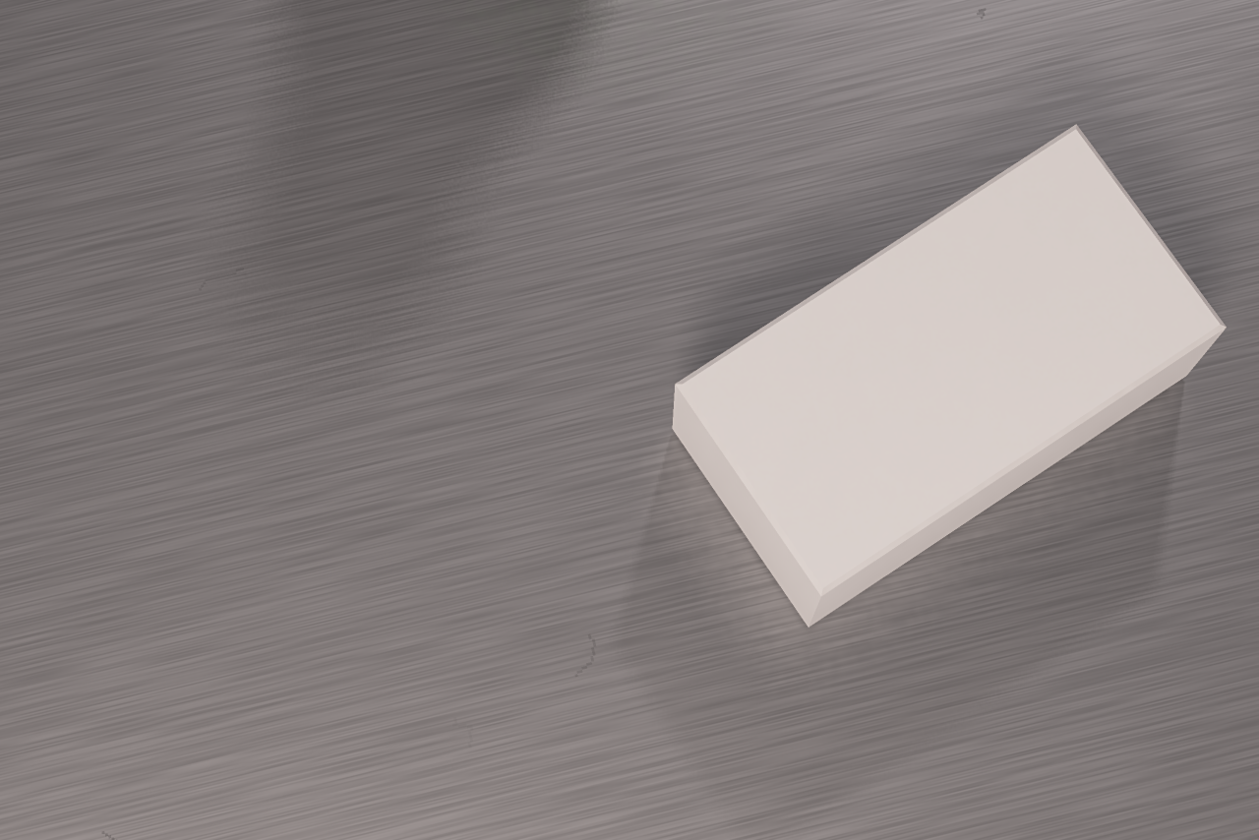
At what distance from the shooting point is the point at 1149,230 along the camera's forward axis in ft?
1.349

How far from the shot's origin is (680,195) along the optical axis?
446 mm

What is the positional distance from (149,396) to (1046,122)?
0.507 ft

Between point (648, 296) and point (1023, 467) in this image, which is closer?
point (1023, 467)

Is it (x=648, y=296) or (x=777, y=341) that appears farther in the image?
(x=648, y=296)

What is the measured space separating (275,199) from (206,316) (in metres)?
0.023

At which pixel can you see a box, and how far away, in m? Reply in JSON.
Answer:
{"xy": [942, 374], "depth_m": 0.406}

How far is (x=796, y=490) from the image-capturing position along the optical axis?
402 mm

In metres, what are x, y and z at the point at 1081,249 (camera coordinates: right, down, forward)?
(0.069, -0.026, 0.411)

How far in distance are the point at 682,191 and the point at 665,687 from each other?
0.270 ft

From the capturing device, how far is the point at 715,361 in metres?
0.407

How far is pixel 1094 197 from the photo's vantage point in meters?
0.412

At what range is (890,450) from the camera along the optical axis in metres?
0.404

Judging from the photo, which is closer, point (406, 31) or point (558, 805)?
point (558, 805)

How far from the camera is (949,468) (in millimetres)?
403

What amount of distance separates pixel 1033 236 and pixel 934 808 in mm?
91

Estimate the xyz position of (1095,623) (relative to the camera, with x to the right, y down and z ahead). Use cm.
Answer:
(7.4, 3.2, 43.0)

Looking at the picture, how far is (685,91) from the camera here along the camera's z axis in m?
0.450
